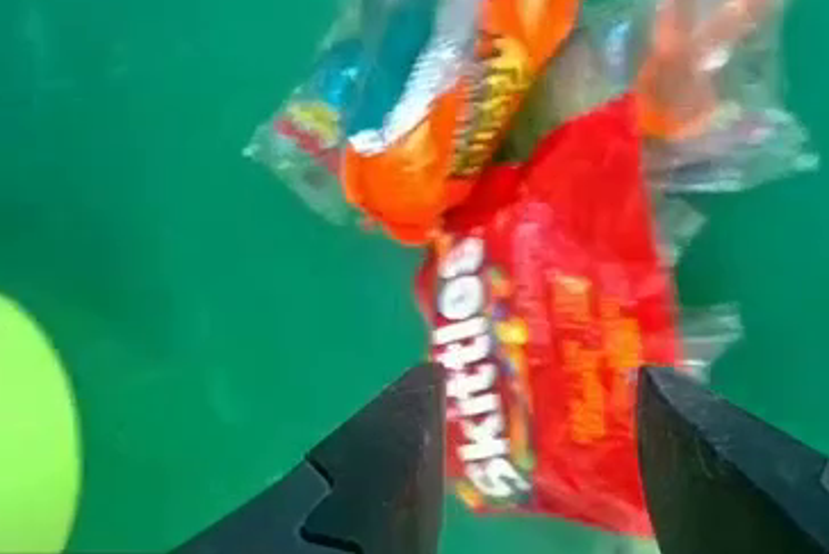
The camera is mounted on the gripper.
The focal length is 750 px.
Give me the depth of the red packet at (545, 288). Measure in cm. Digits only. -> 15.4
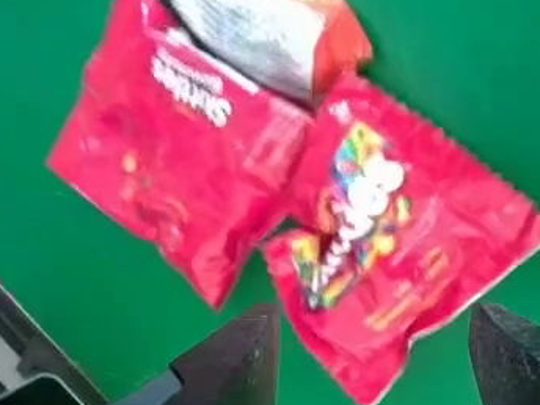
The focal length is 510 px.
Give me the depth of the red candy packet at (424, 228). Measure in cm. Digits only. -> 14.2
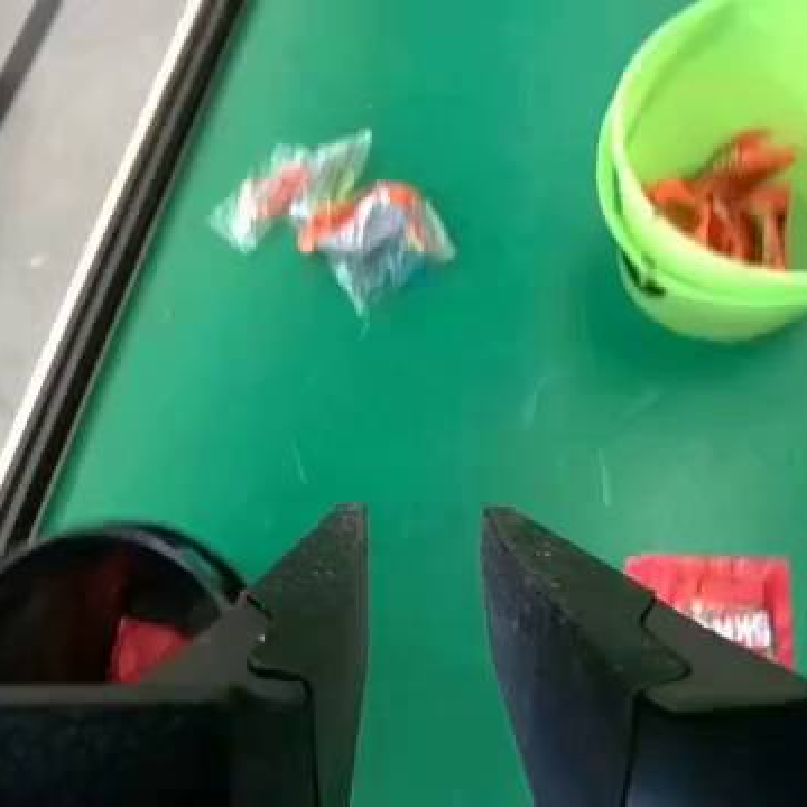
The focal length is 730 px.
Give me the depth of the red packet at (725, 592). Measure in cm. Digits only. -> 36.0
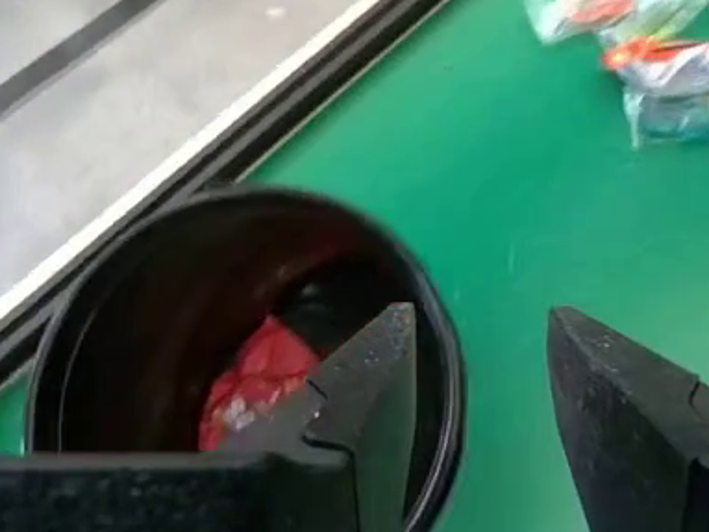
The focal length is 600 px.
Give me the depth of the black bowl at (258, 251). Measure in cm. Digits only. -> 26.5
